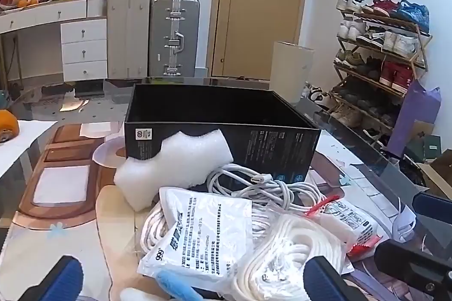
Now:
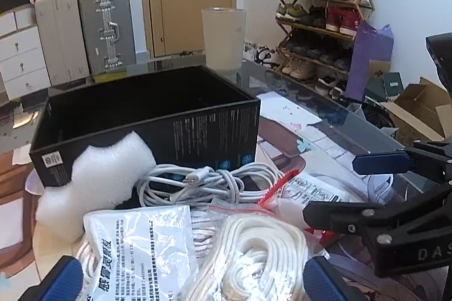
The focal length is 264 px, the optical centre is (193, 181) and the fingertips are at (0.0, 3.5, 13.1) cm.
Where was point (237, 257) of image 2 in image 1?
[287, 244]
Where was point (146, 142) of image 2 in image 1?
[227, 141]
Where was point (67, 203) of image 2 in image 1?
[149, 174]
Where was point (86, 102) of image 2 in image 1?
[167, 98]
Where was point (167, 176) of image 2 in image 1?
[237, 173]
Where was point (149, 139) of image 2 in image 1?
[229, 139]
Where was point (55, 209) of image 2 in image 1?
[135, 176]
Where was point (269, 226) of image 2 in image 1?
[314, 229]
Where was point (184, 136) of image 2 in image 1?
[256, 144]
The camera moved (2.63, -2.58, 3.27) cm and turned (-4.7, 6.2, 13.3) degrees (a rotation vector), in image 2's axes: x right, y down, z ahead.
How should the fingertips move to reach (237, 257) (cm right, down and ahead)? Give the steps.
Same point in image 1: (287, 244)
Lens distortion: small
Without the rotation = (287, 244) rotated by (4.7, -6.2, -13.3) degrees = (264, 201)
Parallax in y = 201 − 257 = -56 px
Pixels from centre = 201 − 181 = 20 px
Depth = (focal length × move down − pixels from centre × move ahead) / parallax = (264 × (-2.58) − 20 × 3.27) / (-56) = (-681.12 − 65.4) / (-56) = -746.52 / (-56) = 13.3 cm
Right of the camera ≈ 2.3 cm
Down from the camera ≈ 4.0 cm
From the fingertips = (right, down, depth) − fingertips = (2.3, 4.0, 13.3) − (0.0, 3.5, 13.1) = (2.3, 0.5, 0.2) cm
Between the fingers? maybe
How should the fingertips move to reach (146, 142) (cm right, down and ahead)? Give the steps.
Same point in image 1: (227, 141)
Lens distortion: small
Without the rotation = (227, 141) rotated by (4.7, -6.2, -13.3) degrees = (186, 115)
Parallax in x = 186 − 146 = 40 px
Pixels from centre = 186 − 193 = -7 px
Depth = (focal length × move right − pixels from centre × move ahead) / parallax = (264 × 2.63 − (-7) × 3.27) / 40 = (694.32 − (-22.89)) / 40 = 717.21 / 40 = 17.9 cm
Right of the camera = (x − centre x) × depth / focal length = (146 − 193) × 17.9 / 264 = -3.2 cm
Down from the camera = (y − centre y) × depth / focal length = (142 − 181) × 17.9 / 264 = -2.6 cm
From the fingertips = (right, down, depth) − fingertips = (-3.2, -2.6, 17.9) − (0.0, 3.5, 13.1) = (-3.2, -6.1, 4.8) cm
Between the fingers? no
